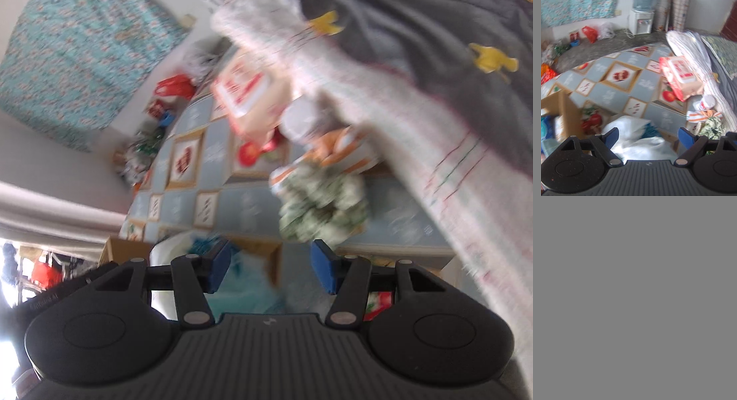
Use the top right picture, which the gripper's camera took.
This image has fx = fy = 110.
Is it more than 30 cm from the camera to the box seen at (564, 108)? Nope
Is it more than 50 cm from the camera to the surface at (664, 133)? Nope
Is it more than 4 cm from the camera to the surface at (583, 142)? Yep
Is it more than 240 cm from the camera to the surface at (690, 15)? Nope
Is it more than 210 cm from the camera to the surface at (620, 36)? Nope
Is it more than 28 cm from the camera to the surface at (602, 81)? Yep
